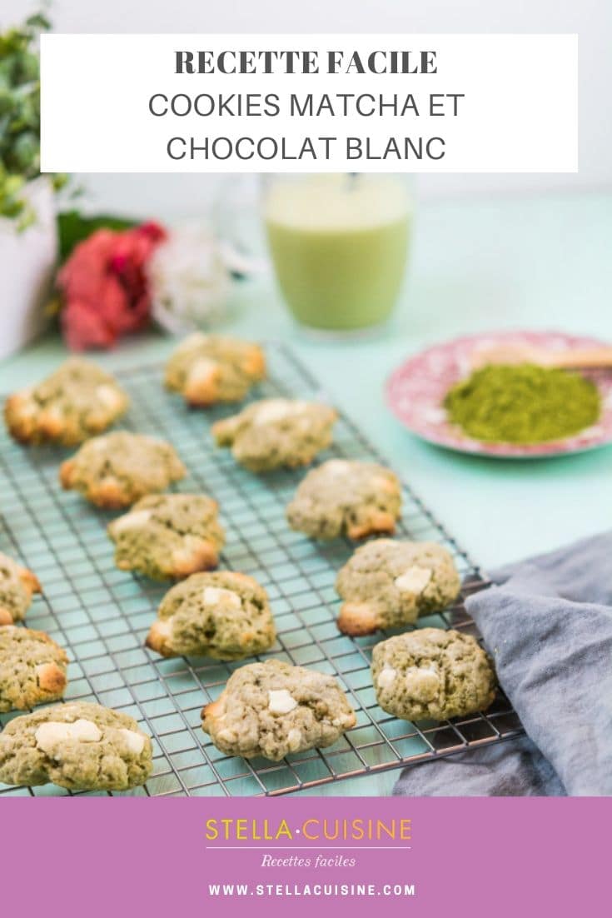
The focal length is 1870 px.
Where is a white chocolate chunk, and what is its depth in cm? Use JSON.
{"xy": [65, 734], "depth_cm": 70.2}
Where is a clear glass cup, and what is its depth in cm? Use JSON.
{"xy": [338, 244], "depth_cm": 107.1}
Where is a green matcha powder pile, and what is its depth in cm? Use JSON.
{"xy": [523, 404], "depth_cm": 94.5}
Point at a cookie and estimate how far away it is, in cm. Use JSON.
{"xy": [277, 711], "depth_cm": 71.4}
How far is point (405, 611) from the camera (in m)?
0.78
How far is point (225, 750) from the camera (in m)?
0.71
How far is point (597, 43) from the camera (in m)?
0.81
